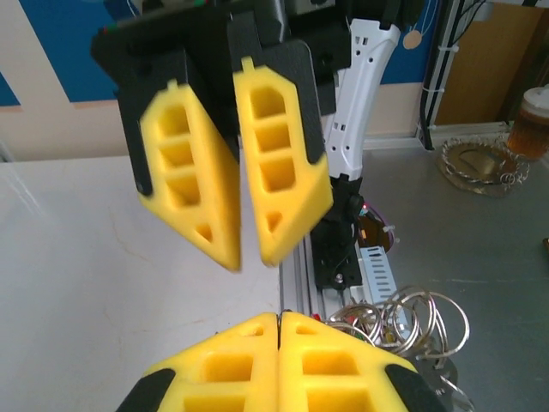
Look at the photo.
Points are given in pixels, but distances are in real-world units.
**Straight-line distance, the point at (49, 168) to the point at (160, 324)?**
about 0.533m

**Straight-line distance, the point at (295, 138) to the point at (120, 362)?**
about 0.463m

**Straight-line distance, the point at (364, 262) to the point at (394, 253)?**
about 0.054m

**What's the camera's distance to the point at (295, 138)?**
about 0.104m

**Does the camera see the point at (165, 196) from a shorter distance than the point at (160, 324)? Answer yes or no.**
yes

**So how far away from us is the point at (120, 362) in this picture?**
about 0.446m

